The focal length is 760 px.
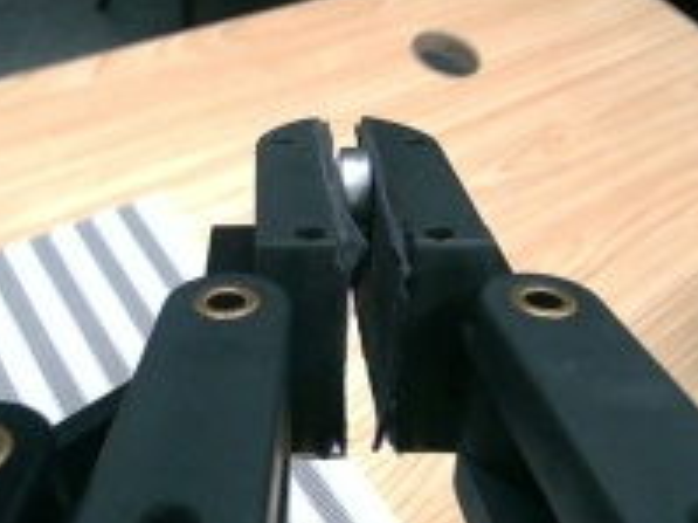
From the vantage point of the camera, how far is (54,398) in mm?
313

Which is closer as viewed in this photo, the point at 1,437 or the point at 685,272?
the point at 1,437

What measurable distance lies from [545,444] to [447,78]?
470 millimetres

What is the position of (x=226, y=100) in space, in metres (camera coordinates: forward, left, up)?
(0.447, 0.074, 0.097)

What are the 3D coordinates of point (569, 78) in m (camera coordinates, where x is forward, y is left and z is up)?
(0.550, -0.157, 0.131)

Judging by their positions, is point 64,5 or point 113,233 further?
point 64,5

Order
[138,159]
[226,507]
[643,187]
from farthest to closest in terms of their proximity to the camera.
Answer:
[643,187]
[138,159]
[226,507]

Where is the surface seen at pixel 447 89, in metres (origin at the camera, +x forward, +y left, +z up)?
(0.505, -0.064, 0.114)

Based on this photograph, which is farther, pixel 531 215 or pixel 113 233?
pixel 531 215

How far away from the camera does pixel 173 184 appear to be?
1.307ft

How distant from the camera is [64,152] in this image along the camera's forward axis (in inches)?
15.47

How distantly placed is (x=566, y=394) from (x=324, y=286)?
0.03 metres

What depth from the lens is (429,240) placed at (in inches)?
3.40

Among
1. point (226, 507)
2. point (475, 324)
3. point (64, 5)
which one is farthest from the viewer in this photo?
point (64, 5)

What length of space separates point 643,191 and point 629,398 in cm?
45.7

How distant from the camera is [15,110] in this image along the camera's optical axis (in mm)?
402

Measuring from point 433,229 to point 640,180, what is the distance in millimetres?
445

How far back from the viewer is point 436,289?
8.7 centimetres

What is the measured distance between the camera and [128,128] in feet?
1.36

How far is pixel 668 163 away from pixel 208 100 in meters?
0.30

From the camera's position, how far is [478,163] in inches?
18.42

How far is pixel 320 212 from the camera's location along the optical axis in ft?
0.30

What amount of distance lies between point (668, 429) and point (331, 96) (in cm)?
42.9
